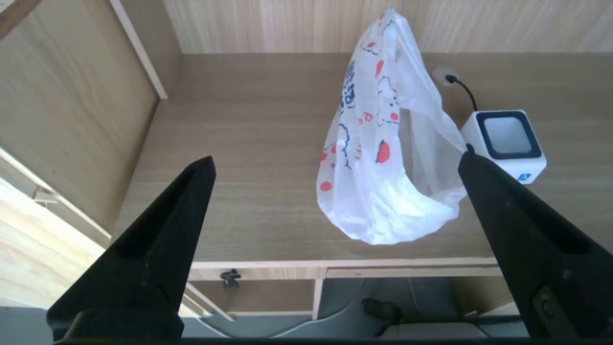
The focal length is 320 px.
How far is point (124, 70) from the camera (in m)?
0.52
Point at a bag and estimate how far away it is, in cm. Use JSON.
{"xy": [390, 187], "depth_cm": 38.1}
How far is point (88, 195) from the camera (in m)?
0.45
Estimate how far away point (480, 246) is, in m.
0.46
